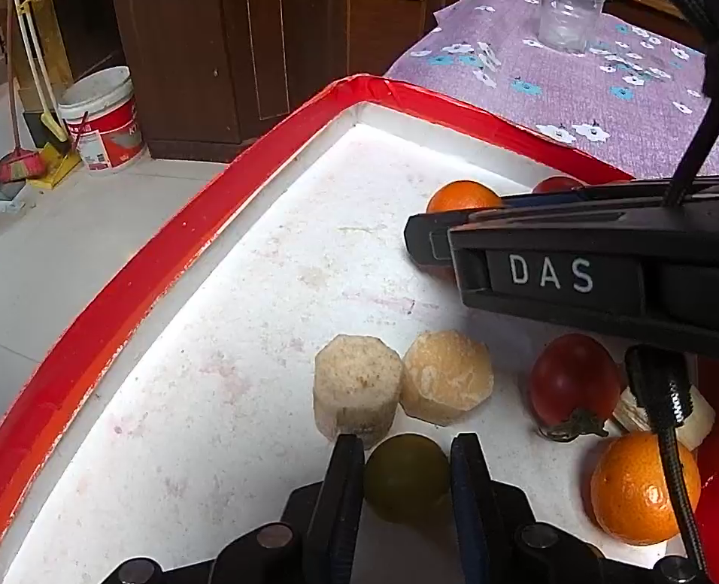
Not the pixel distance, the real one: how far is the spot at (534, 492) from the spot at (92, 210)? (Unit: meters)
It comes to 1.684 meters.

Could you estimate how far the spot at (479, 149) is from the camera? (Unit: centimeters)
Looks like 22.3 centimeters.

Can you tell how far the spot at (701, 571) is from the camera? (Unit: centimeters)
Close to 5.2 centimeters.

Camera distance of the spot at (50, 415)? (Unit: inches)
Somewhere near 4.6 inches.

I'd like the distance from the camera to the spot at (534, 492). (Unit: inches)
Its depth is about 4.9 inches.

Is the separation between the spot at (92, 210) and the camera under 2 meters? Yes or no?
Yes

